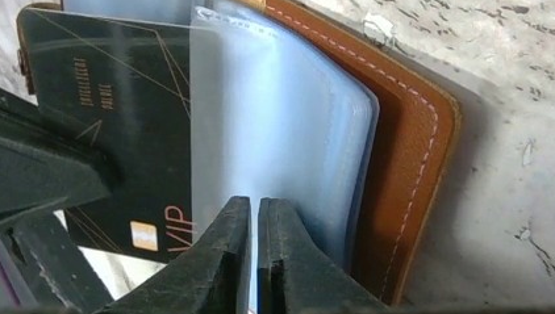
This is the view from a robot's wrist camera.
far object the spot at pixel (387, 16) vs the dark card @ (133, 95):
dark card @ (133, 95)
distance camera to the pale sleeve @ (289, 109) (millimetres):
130
